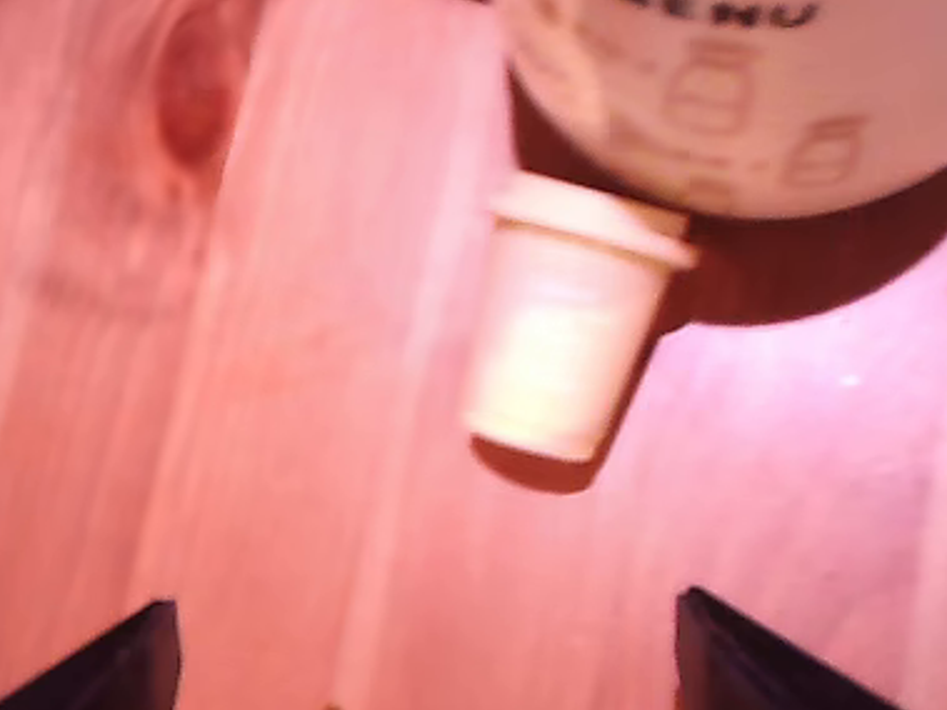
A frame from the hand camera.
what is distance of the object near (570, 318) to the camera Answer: The depth is 18.2 cm.
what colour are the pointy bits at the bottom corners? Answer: they're black, or very dark.
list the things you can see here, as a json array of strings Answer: ["small toy cup with a lid", "round object with printed drawings", "wooden surface", "two dark gripper fingers"]
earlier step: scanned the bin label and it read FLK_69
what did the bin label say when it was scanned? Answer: it read FLK_69
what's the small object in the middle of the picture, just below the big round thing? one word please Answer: cup
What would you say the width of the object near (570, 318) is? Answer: Close to 2.8 cm.
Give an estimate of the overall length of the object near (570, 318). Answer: Somewhere around 4.3 cm.
